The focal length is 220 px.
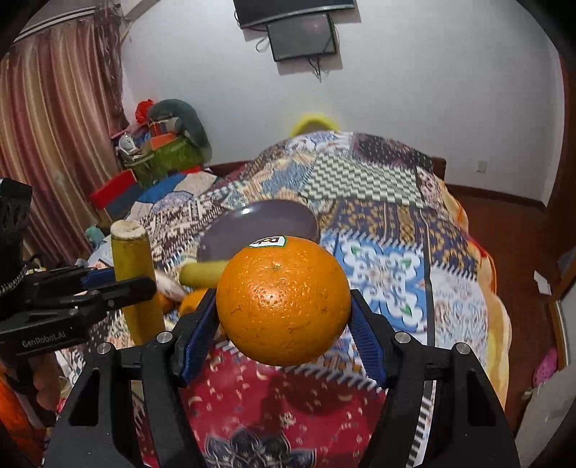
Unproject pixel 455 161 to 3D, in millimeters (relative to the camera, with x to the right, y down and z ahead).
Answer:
(1206, -540, 1126)

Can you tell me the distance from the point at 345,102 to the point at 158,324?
4.829 ft

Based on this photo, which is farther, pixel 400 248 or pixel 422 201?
pixel 422 201

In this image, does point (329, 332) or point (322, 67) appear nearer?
point (329, 332)

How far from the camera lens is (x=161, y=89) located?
140.2 centimetres

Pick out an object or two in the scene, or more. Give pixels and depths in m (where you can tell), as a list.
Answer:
- purple plate (259, 225): 0.379 m
- curtain (54, 126)
- large orange (284, 299): 0.082 m

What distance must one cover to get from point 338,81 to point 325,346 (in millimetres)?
1467

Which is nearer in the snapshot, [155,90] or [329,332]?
[329,332]

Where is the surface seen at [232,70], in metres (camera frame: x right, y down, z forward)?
(-0.345, -1.180, 1.204)

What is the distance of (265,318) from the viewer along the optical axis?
0.266 ft

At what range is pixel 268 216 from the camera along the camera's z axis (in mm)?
385

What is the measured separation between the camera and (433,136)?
109.0cm

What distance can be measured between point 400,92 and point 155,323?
1525 mm

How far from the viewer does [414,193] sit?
41.7cm

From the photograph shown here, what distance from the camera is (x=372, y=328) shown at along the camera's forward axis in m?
0.078

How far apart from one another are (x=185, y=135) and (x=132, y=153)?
0.479m

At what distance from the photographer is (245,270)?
9.6 centimetres

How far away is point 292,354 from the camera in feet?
0.266
